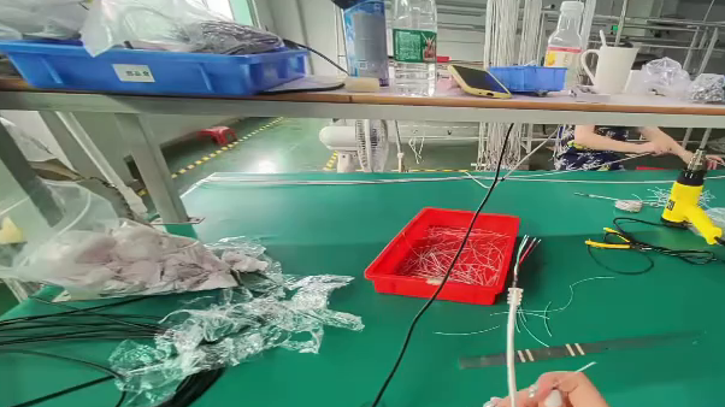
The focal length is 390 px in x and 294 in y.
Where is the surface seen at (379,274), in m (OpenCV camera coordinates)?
(0.032, 0.170, 0.725)

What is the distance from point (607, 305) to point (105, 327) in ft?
2.729

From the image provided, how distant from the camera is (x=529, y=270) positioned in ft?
2.459

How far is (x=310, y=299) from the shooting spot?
28.91 inches

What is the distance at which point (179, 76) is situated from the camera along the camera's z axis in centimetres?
54.8

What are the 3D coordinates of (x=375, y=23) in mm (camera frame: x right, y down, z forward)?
(26, -376, 657)

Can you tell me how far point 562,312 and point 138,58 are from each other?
2.421ft

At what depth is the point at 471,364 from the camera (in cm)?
52.5

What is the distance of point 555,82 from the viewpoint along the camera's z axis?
0.622m

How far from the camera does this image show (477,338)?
56.6cm

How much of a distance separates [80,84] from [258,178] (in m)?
0.897

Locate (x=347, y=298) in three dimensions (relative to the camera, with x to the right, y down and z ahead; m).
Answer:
(-0.023, 0.224, 0.731)

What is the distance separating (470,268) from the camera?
78.5 cm

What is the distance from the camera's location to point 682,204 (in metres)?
0.842

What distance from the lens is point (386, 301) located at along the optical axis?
71.0cm

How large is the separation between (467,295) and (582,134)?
3.813 ft
